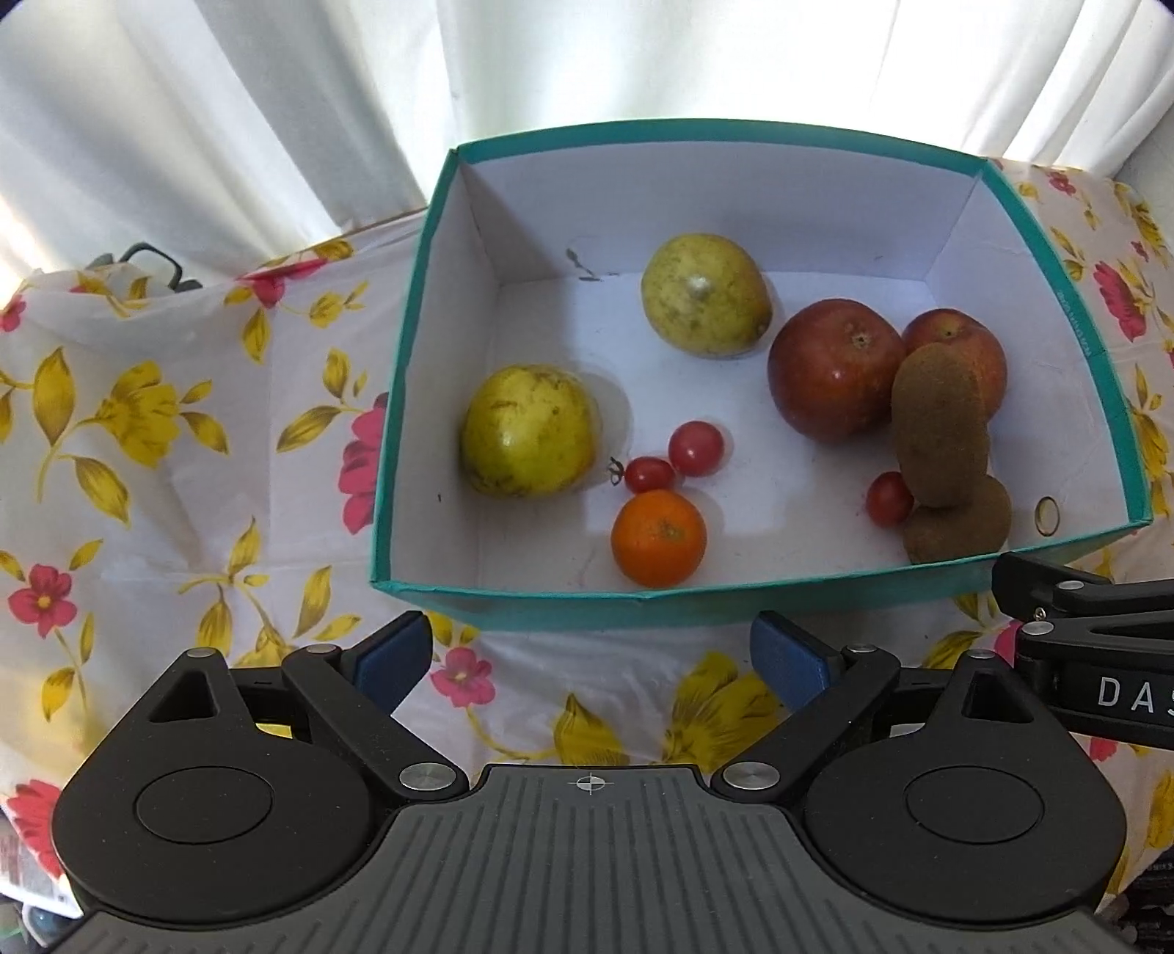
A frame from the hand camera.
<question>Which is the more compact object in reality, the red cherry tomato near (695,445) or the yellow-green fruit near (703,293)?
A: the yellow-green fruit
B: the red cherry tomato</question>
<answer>B</answer>
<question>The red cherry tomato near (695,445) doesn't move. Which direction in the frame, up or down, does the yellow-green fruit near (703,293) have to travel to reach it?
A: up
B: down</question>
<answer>B</answer>
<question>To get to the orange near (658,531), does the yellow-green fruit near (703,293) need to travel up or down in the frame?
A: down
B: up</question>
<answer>A</answer>
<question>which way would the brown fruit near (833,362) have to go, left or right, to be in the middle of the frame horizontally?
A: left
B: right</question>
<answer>A</answer>
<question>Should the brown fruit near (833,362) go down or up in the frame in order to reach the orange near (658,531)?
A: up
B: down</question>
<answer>B</answer>
